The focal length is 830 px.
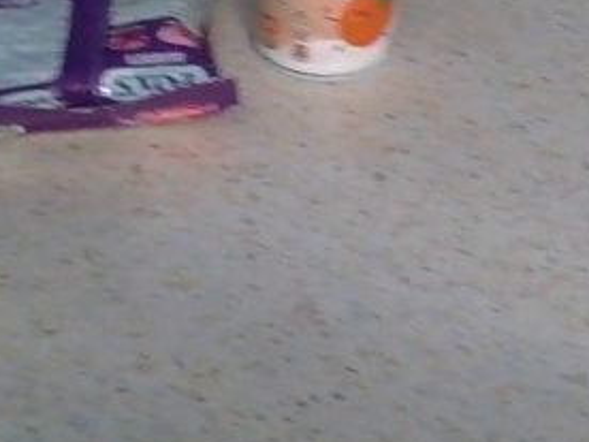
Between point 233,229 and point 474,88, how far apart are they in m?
0.15

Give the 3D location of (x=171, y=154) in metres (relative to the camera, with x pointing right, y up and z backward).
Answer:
(-0.053, 0.029, -0.369)

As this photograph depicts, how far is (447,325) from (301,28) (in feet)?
0.53

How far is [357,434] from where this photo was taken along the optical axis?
274 mm

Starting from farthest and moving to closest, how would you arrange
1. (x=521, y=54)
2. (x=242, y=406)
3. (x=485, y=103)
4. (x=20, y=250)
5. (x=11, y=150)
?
(x=521, y=54), (x=485, y=103), (x=11, y=150), (x=20, y=250), (x=242, y=406)

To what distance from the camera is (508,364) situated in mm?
293

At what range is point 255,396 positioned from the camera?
0.28 metres

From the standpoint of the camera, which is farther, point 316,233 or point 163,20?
point 163,20

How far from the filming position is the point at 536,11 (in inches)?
17.92

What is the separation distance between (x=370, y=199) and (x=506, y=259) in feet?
0.20

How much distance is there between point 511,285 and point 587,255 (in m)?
0.04

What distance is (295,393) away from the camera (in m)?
0.28

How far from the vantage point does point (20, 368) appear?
11.54 inches

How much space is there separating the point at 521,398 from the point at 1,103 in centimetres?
24.1

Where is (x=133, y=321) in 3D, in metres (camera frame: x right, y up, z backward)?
(-0.058, -0.036, -0.306)

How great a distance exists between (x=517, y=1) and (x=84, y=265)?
0.939ft

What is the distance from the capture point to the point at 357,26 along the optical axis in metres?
0.39

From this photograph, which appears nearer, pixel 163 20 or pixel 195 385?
pixel 195 385

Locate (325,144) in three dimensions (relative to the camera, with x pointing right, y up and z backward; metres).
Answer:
(0.014, 0.035, -0.374)

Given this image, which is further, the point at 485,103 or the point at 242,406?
the point at 485,103

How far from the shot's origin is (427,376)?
29.0 centimetres

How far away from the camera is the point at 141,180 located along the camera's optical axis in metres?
0.36

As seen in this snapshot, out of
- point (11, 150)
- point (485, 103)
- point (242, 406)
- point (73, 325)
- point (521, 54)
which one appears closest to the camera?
point (242, 406)
